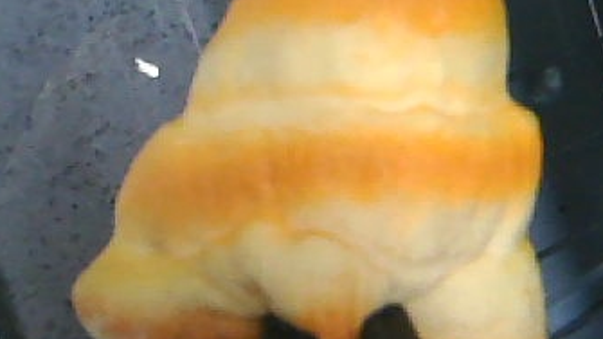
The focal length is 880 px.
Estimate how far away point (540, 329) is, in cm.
12.3
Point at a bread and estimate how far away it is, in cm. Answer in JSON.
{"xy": [346, 168], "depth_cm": 10.5}
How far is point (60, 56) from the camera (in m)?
0.245
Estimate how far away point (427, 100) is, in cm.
11.0
